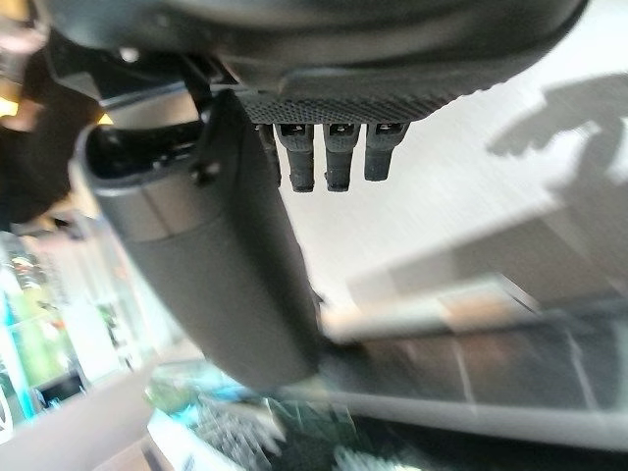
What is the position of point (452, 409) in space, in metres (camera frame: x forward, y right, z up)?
(0.076, 0.035, -0.042)

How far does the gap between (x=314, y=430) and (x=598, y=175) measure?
0.660 feet

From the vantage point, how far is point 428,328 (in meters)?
0.121

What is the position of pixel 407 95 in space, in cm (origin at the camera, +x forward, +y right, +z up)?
(6.6, 2.1, 3.3)

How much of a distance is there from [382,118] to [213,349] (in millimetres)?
76

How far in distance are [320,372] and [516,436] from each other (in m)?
0.067

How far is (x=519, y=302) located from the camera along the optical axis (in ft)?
0.340

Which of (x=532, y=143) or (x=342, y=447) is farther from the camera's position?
(x=532, y=143)

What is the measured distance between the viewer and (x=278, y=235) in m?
0.063

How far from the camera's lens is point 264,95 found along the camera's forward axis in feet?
0.226

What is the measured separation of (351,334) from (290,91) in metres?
0.113

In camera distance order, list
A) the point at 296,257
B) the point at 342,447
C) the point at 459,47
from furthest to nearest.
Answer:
the point at 342,447 > the point at 296,257 > the point at 459,47

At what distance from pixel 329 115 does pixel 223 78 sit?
0.104ft

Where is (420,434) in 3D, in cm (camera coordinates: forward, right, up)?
(8.7, 3.1, -5.6)

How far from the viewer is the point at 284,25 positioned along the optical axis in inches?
1.77

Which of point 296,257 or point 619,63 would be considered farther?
point 619,63

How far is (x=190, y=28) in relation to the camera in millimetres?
45

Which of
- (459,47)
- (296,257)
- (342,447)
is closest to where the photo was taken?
(459,47)

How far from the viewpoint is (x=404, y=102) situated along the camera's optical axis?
7.0 centimetres

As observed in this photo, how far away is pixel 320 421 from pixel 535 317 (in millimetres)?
86

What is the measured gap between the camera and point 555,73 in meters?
0.166

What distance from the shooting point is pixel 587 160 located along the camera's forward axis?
16.7 centimetres
